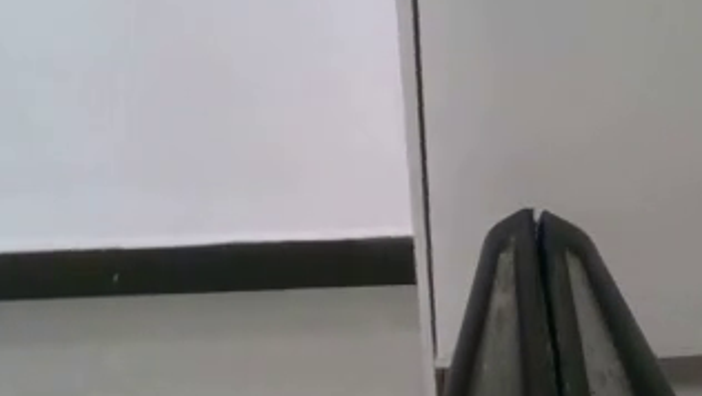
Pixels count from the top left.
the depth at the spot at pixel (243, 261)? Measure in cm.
Around 71.1 cm
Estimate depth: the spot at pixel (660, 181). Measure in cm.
Around 39.5 cm
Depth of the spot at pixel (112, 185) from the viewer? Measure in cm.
Around 67.7 cm
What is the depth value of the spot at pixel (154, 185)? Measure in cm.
Around 67.4 cm
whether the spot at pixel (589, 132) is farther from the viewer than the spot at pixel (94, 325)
Nope
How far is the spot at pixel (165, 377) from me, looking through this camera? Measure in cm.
Around 65.1 cm
